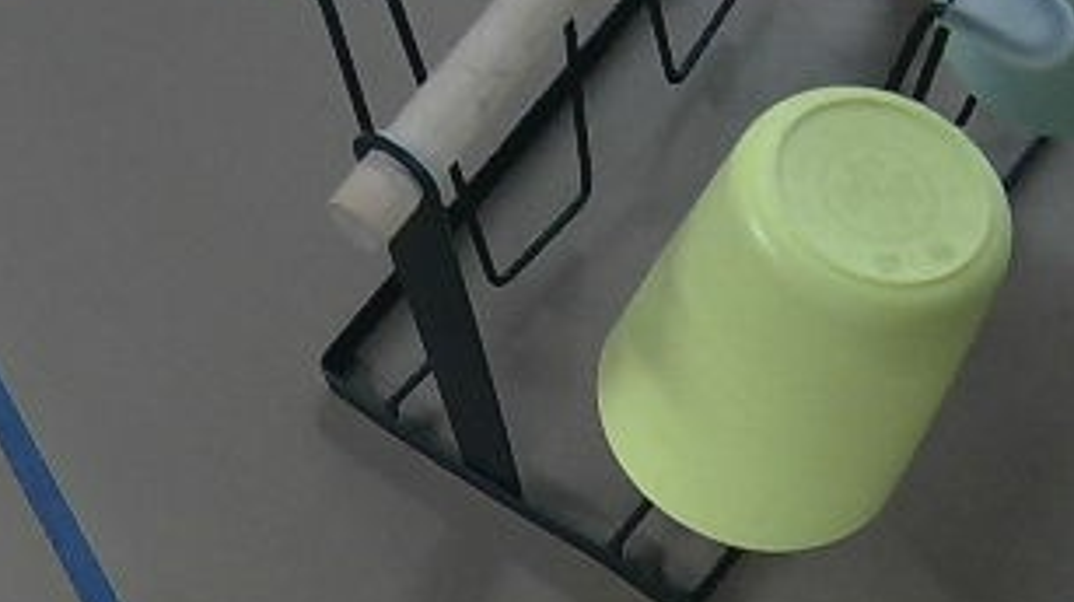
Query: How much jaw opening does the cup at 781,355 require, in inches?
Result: It measures about 2.5 in.
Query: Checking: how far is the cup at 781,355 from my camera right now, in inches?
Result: Around 12.5 in.
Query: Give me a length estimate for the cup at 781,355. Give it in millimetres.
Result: 101 mm.
